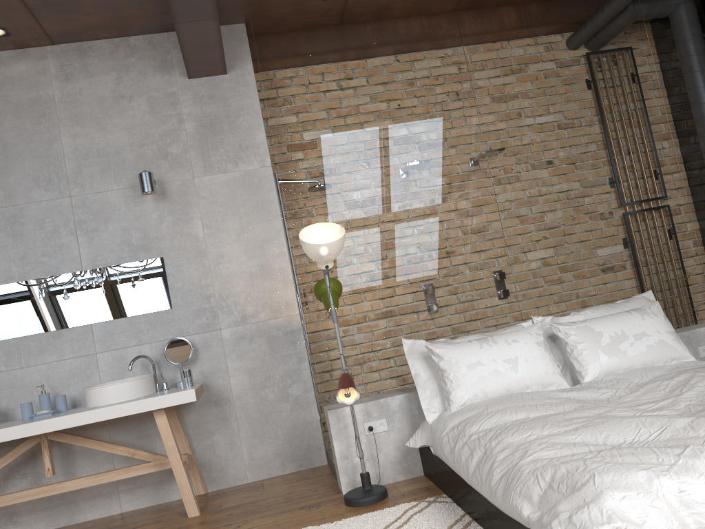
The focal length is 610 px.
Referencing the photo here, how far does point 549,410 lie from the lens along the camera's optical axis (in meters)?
2.95

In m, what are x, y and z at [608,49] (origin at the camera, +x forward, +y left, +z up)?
(4.39, -1.84, 1.55)

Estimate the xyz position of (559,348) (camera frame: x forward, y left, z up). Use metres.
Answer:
(3.71, -1.26, -0.51)

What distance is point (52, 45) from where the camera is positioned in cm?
444

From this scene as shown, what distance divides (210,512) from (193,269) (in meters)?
1.65

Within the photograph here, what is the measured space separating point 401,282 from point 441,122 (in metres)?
1.13

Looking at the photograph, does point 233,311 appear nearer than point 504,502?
No

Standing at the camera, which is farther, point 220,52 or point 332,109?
point 220,52

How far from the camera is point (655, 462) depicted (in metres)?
1.93

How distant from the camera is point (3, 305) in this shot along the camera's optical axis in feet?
13.8

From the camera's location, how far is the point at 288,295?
450 centimetres

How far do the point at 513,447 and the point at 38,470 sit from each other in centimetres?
330

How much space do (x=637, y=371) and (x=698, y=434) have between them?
4.24ft

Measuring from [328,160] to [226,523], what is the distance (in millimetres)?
2293

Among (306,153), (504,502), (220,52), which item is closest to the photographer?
(504,502)

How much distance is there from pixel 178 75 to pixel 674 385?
383cm

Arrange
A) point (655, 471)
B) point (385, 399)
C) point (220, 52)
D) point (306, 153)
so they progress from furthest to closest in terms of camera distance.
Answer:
point (220, 52) → point (306, 153) → point (385, 399) → point (655, 471)

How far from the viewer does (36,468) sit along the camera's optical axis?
4134 millimetres

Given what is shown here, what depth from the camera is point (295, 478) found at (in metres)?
4.19

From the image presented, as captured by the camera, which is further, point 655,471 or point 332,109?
point 332,109

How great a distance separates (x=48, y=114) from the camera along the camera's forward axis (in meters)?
4.39

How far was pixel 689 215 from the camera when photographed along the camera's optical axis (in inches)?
171

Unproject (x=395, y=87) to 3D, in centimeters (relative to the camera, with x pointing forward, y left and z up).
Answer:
(413, -29, 119)
